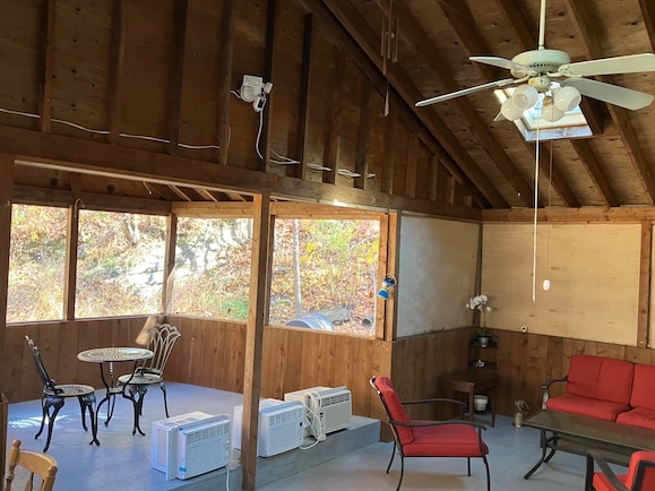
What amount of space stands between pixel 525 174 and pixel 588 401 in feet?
8.63

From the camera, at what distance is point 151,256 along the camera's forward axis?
797cm

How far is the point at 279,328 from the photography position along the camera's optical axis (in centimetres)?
705

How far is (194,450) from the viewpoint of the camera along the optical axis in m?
4.29

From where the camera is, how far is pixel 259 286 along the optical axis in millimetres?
4697

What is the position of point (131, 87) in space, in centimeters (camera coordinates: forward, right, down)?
(380, -128, -104)

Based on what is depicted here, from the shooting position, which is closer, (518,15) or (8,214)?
(8,214)

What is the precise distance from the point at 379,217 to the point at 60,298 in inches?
152

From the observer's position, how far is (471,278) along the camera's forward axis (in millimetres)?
7732

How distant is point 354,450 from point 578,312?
3.28 meters

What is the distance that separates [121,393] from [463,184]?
464 centimetres

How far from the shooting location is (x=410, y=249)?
6517mm

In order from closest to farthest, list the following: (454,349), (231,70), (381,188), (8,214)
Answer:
(8,214) → (231,70) → (381,188) → (454,349)

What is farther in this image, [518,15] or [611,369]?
[611,369]

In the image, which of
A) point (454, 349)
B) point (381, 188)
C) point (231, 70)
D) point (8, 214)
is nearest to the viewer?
point (8, 214)

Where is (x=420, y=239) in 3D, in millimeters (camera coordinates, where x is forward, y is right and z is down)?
(6702, 1062, -72)

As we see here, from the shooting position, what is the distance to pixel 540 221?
7411 millimetres

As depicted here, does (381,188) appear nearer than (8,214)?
No

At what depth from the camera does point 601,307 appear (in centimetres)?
691

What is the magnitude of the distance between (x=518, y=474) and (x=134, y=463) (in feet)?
11.0

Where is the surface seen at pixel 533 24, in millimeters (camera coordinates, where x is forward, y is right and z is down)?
(4863, 1710, -1838)

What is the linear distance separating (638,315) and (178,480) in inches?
207

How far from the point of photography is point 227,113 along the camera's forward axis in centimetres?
436
